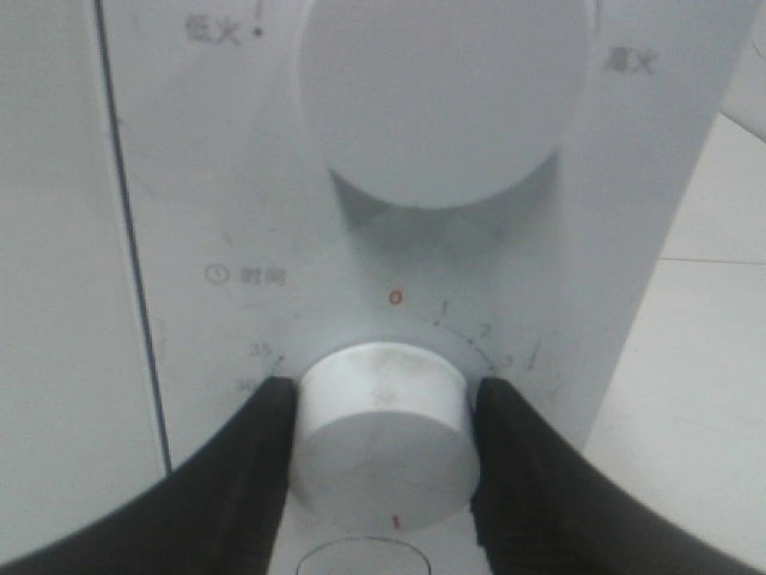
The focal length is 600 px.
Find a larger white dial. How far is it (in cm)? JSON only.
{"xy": [443, 85], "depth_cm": 7.5}
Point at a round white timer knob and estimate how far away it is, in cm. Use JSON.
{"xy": [382, 431], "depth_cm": 10.6}
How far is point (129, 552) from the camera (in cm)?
6.1
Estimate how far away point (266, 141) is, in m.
0.095
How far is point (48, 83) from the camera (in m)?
0.090
